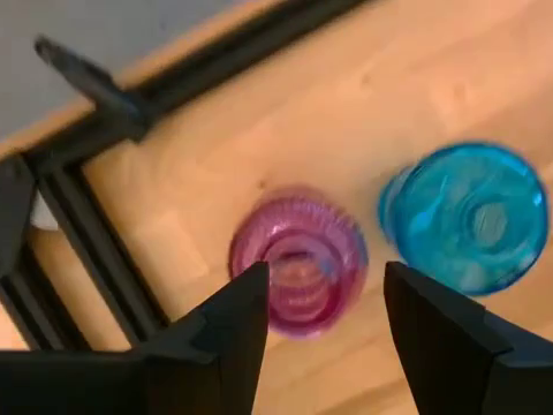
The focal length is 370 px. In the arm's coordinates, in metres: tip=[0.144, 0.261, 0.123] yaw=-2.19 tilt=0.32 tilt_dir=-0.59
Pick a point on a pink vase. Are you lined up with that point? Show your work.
Pink vase: at (297, 259)
Where the gripper would land: (320, 262)
Gap right in the image ≈ -0.008 m
Gap up in the image ≈ 0.001 m
Image right, in the arm's axes = (cos(yaw), sin(yaw)) = (cos(-2.19), sin(-2.19)) = (-0.580, -0.814)
Image up, in the arm's axes = (-sin(yaw), cos(yaw)) = (0.814, -0.580)
Move = gap right × image right + gap up × image up = -0.008 × (-0.580, -0.814) + 0.001 × (0.814, -0.580) = (0.005, 0.006) m
Goal = tip + move = (0.144, 0.261) + (0.005, 0.006) = (0.149, 0.267) m
Distance to move = √(0.005² + 0.006²) = 0.008 m
Lined up (within 0.02 m)? 0.008 < 0.02, so yes
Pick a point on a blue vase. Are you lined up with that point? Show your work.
Blue vase: at (467, 216)
Where the gripper would land: (320, 262)
Gap right in the image ≈ 0.061 m
Gap up in the image ≈ 0.016 m
Image right, in the arm's axes = (cos(yaw), sin(yaw)) = (cos(-2.19), sin(-2.19)) = (-0.580, -0.814)
Image up, in the arm's axes = (-sin(yaw), cos(yaw)) = (0.814, -0.580)
Move = gap right × image right + gap up × image up = 0.061 × (-0.580, -0.814) + 0.016 × (0.814, -0.580) = (-0.022, -0.059) m
Goal = tip + move = (0.144, 0.261) + (-0.022, -0.059) = (0.122, 0.202) m
Distance to move = √((-0.022)² + (-0.059)²) = 0.063 m
Lined up (within 0.02 m)? 0.063 ≥ 0.02, so no
